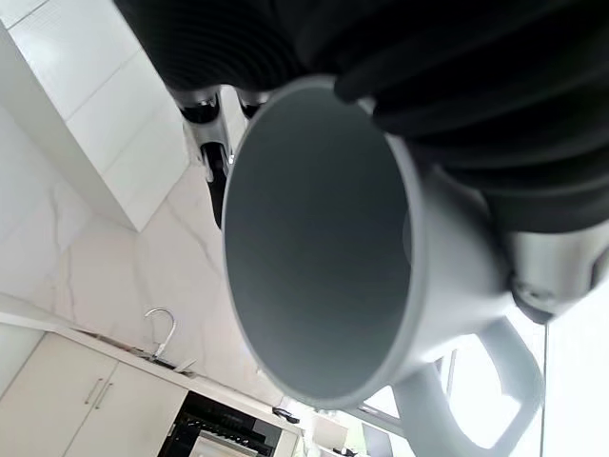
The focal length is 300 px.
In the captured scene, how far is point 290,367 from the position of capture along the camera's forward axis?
3.92 inches

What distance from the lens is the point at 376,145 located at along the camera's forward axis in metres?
0.11

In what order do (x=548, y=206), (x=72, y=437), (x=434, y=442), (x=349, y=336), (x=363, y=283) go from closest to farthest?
(x=548, y=206), (x=434, y=442), (x=349, y=336), (x=363, y=283), (x=72, y=437)

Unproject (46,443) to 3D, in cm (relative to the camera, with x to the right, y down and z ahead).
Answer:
(-128.0, 94.8, 142.3)

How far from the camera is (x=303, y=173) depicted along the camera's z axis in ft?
0.41

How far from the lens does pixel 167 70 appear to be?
0.09m

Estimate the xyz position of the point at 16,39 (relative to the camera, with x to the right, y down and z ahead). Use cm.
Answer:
(-101.8, -71.8, 100.0)

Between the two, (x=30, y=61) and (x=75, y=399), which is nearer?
(x=30, y=61)

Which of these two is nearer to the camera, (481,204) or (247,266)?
(481,204)

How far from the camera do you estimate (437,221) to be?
0.06 meters

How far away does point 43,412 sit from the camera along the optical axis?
1.47 meters

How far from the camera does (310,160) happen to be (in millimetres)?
122

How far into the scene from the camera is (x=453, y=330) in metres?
0.08

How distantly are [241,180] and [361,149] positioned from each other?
48 millimetres

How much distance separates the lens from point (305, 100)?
0.281 feet

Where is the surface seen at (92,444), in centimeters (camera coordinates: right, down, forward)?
(-107.6, 97.2, 146.7)

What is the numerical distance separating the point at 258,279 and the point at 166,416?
186.3cm

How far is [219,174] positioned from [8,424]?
2100mm

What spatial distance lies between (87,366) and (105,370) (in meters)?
0.10

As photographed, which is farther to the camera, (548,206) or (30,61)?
(30,61)

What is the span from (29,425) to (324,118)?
2.12 meters

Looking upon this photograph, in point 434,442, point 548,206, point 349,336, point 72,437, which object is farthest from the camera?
point 72,437

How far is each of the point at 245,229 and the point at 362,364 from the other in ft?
0.22
